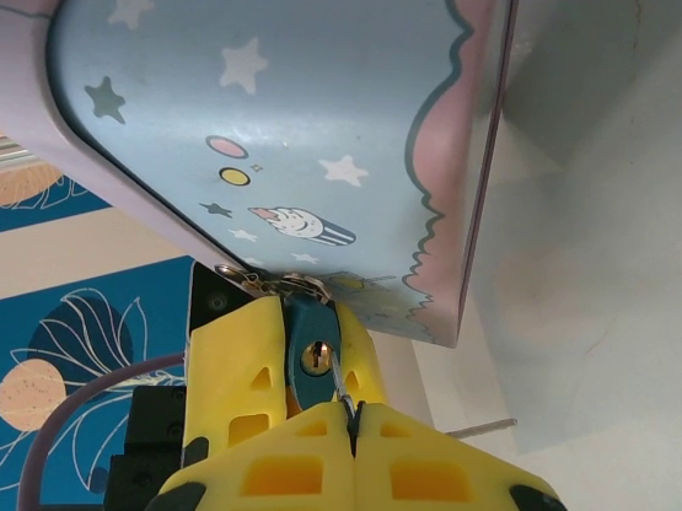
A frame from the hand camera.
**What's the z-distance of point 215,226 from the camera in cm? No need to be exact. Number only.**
11

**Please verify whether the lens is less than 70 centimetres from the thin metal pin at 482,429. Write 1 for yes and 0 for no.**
1

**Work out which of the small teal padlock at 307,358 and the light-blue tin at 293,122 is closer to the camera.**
light-blue tin

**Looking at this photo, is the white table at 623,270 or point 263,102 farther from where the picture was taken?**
white table at 623,270

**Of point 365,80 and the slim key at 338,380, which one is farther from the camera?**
slim key at 338,380

